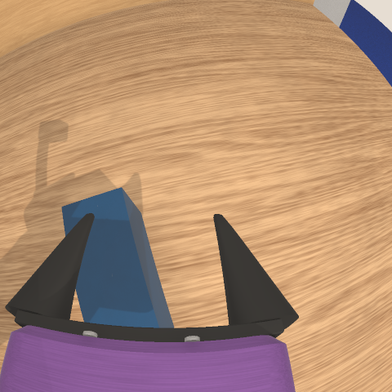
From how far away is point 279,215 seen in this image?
24.6 centimetres

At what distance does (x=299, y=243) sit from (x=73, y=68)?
0.450 meters

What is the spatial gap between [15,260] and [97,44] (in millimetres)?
408

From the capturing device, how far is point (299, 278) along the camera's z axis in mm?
223

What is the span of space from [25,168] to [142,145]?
0.178 m

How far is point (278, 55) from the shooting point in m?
0.344

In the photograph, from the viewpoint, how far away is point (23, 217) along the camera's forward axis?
0.772ft

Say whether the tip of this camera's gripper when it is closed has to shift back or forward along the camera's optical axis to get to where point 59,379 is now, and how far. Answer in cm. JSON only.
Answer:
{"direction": "back", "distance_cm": 8.4}

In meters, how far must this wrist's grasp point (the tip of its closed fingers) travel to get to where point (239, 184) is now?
0.151

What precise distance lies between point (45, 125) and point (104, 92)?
0.106 meters

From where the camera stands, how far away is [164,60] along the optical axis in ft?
1.075

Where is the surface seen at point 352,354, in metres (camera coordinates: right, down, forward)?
(0.200, 0.193, 0.189)

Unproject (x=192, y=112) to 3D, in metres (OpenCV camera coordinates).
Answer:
(-0.004, -0.111, 0.290)

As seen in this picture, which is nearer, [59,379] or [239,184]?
[59,379]

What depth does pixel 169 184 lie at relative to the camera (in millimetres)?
255

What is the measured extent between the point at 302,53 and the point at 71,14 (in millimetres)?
530

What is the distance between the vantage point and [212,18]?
0.383 m

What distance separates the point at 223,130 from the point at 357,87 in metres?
0.309

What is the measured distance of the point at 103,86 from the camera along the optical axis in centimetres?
30.8

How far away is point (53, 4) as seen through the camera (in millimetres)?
323

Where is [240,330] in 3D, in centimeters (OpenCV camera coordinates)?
(1.7, 4.7, 7.0)
